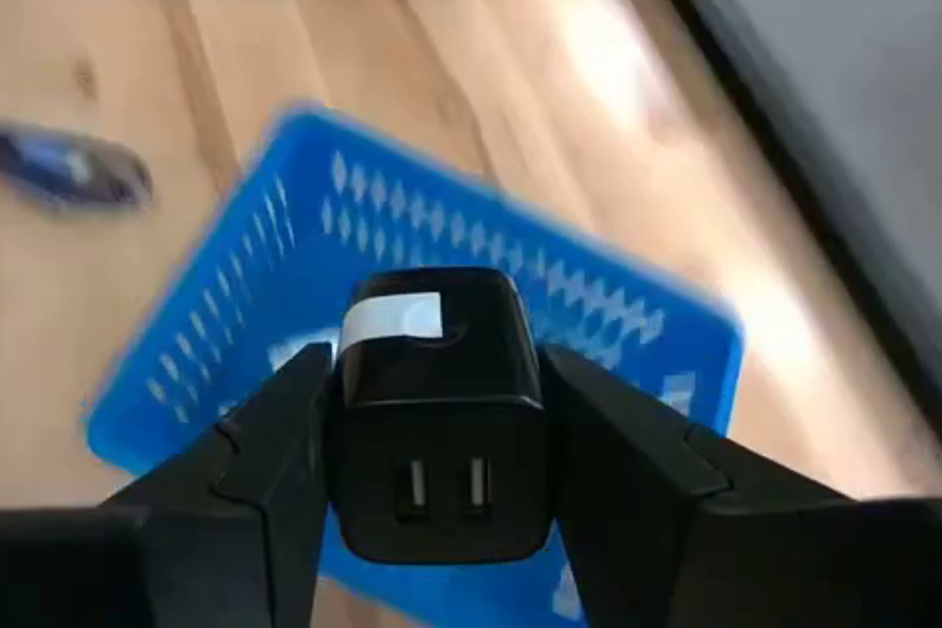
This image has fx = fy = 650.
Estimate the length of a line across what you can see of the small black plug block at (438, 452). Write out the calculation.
True span: about 4.6 cm
Edge pixels: (438, 269), (438, 563)
Span in the image = 563 - 269 = 294 px
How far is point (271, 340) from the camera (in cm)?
21.9
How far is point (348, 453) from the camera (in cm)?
8.8
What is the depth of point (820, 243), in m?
0.280
